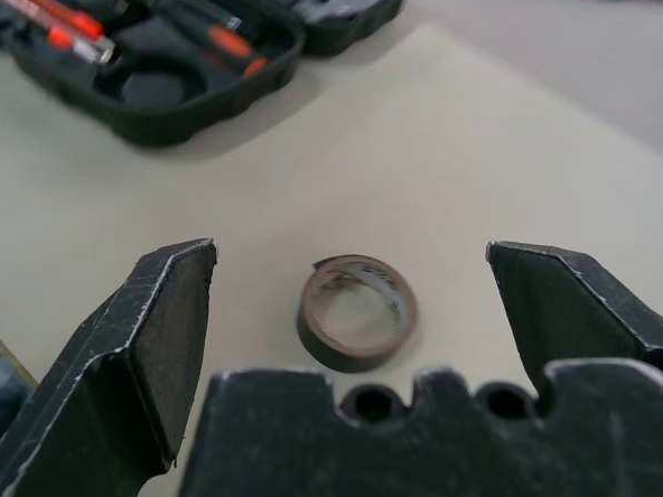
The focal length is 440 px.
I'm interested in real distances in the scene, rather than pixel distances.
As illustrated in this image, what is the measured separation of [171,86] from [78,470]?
0.238 meters

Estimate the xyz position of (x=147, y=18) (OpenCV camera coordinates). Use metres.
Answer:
(-0.120, -0.151, 0.281)

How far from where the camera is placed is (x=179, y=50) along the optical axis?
10.20 inches

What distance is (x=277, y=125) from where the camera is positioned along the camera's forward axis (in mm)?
266

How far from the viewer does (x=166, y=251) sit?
3.22 inches

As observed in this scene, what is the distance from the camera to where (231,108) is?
25.7cm

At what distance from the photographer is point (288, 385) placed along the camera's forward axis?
2.09 inches

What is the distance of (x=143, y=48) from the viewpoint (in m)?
0.257

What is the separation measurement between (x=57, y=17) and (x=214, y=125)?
0.116 m

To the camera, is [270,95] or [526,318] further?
[270,95]

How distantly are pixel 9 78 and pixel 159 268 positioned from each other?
0.256 metres

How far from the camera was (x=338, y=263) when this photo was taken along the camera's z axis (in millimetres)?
204

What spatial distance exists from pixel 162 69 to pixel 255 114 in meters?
0.060

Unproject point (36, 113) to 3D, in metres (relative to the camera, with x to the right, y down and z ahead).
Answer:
(-0.162, -0.074, 0.236)

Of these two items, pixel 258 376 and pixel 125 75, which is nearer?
pixel 258 376

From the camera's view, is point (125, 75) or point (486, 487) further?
point (125, 75)

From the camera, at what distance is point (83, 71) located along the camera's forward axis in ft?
0.786

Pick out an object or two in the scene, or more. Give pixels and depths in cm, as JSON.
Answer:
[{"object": "roll", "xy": [358, 311], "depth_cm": 19.9}]
